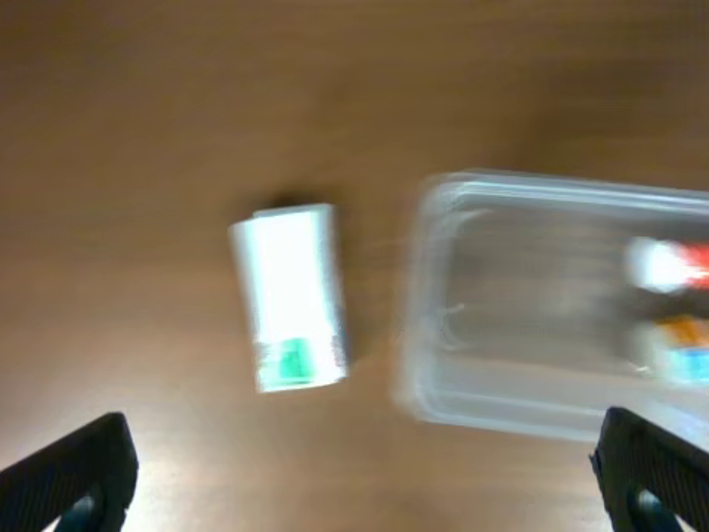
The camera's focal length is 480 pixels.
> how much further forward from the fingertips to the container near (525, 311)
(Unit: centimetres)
23cm
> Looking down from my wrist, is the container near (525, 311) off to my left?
no
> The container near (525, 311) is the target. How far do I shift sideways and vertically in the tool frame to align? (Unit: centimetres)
11cm right, then 11cm down
